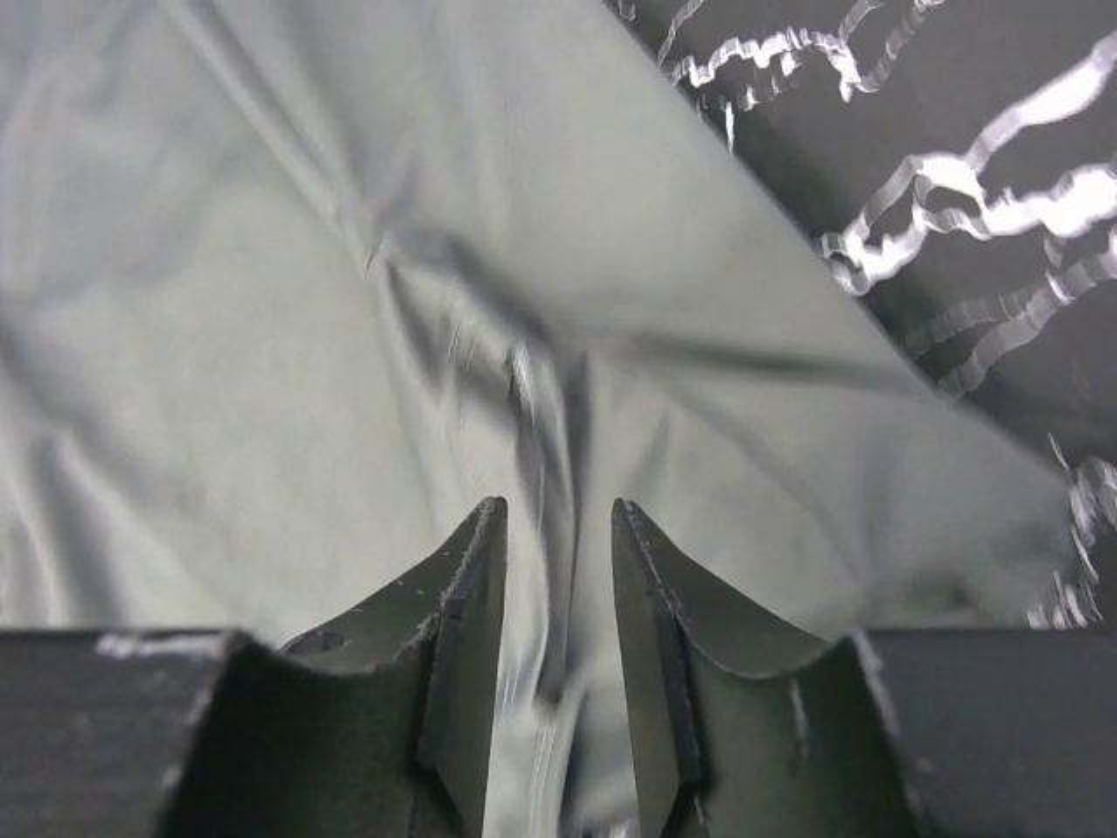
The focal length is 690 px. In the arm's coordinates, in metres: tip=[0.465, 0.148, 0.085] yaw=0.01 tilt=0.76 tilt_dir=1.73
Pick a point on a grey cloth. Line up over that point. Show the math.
Grey cloth: at (358, 266)
Where the gripper would land: (590, 459)
Error right in the image ≈ -0.075 m
Error up in the image ≈ 0.063 m
Image right, in the arm's axes = (cos(yaw), sin(yaw)) = (cos(0.01), sin(0.01)) = (1.000, 0.010)
Image up, in the arm's axes = (-sin(yaw), cos(yaw)) = (-0.010, 1.000)
Move = error right × image right + error up × image up = -0.075 × (1.000, 0.010) + 0.063 × (-0.010, 1.000) = (-0.076, 0.062) m
Target = tip + move = (0.465, 0.148) + (-0.076, 0.062) = (0.389, 0.210) m
Distance to move = √((-0.076)² + 0.062²) = 0.098 m
Already lined up (within 0.02 m)? 0.098 ≥ 0.02, so no
